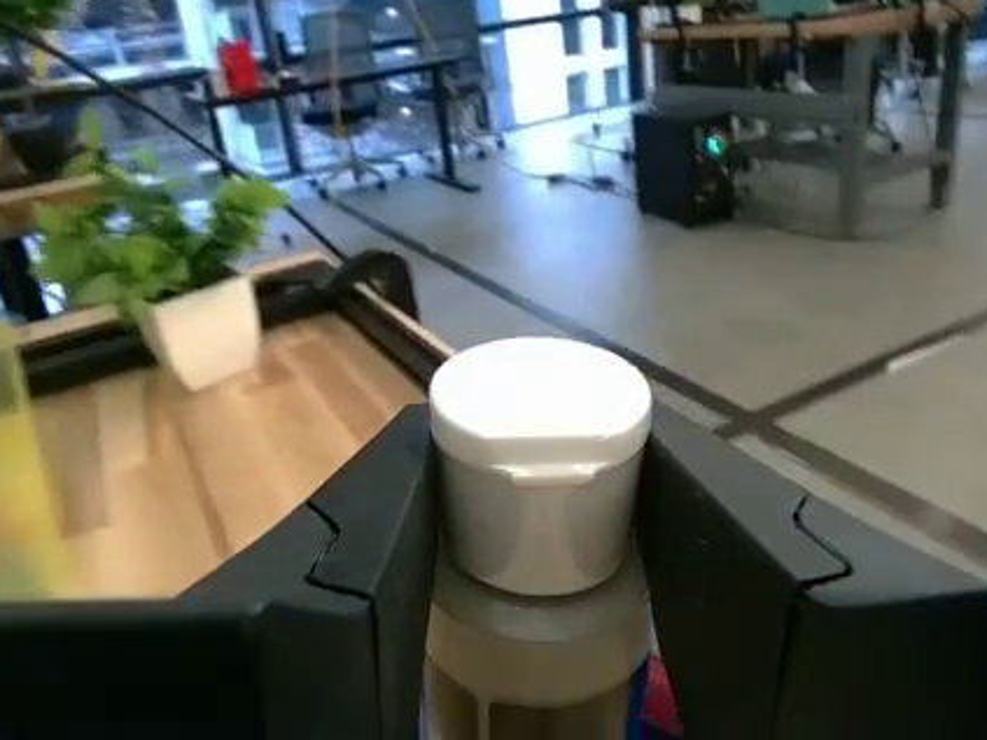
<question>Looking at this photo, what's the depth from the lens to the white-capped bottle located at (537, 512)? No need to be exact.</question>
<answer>Around 9 cm</answer>
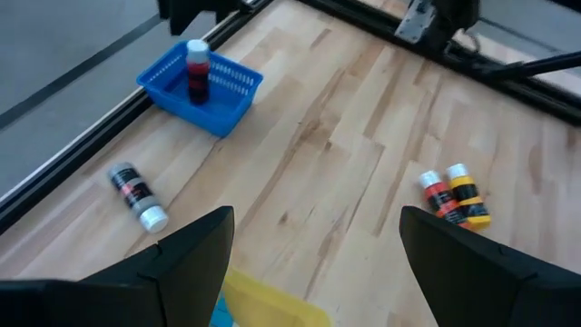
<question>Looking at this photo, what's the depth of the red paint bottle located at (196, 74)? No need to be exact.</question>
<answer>Around 43 cm</answer>
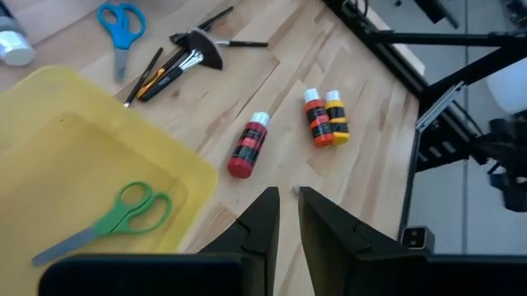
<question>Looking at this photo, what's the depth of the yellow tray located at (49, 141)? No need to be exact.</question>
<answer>Around 27 cm</answer>
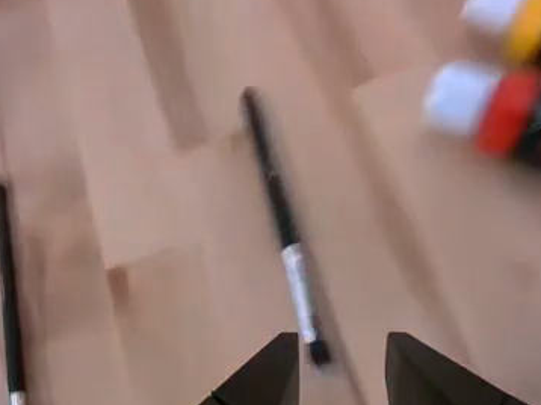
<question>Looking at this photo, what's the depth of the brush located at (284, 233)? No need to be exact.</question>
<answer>Around 21 cm</answer>
